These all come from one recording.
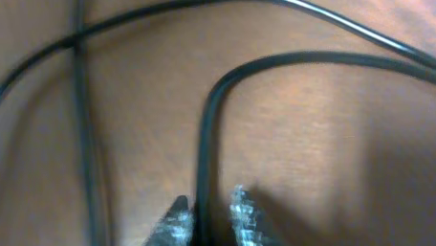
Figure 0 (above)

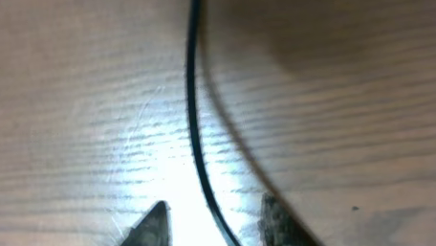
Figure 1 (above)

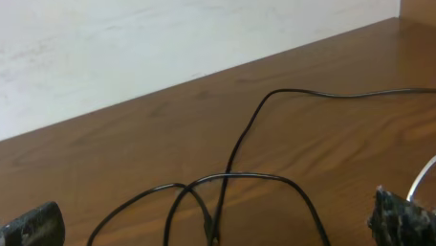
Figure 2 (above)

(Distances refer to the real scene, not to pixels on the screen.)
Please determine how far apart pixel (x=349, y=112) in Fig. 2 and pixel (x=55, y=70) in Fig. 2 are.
about 487 mm
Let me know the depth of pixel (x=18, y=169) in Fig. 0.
about 117 mm
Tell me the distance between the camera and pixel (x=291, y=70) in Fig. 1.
about 147 mm
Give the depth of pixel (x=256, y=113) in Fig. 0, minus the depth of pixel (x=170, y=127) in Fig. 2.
-368 mm
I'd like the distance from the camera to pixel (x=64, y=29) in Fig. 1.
about 145 mm
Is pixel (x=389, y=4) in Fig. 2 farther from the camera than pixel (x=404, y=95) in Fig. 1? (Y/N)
Y
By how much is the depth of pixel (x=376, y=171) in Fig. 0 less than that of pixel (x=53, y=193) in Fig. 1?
71 mm
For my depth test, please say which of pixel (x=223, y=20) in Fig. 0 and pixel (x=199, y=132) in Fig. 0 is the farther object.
pixel (x=223, y=20) in Fig. 0
